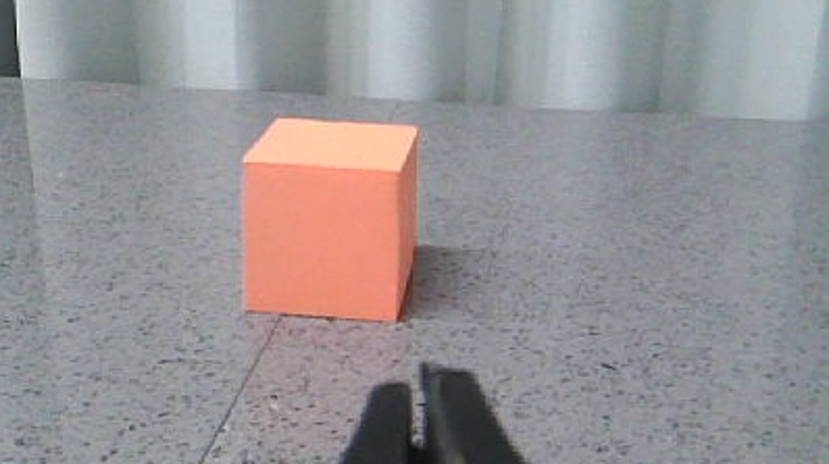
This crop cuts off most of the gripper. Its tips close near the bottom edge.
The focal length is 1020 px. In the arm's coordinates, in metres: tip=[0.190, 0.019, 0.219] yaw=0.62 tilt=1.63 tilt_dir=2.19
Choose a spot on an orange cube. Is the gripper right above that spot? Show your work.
Orange cube: at (332, 217)
Spot straight below the gripper: below the image
Error right in the image: about -0.033 m
Error up in the image: about 0.261 m
Image right, in the arm's axes = (cos(yaw), sin(yaw)) = (cos(0.62), sin(0.62)) = (0.814, 0.581)
Image up, in the arm's axes = (-sin(yaw), cos(yaw)) = (-0.581, 0.814)
Move = error right * image right + error up * image up = -0.033 * (0.814, 0.581) + 0.261 * (-0.581, 0.814) = (-0.179, 0.193) m
New position = tip + move = (0.190, 0.019) + (-0.179, 0.193) = (0.011, 0.212) m
Length of the move = sqrt((-0.179)^2 + 0.193^2) = 0.263 m
Lined up (within 0.02 m)? 0.263 >= 0.02, so no
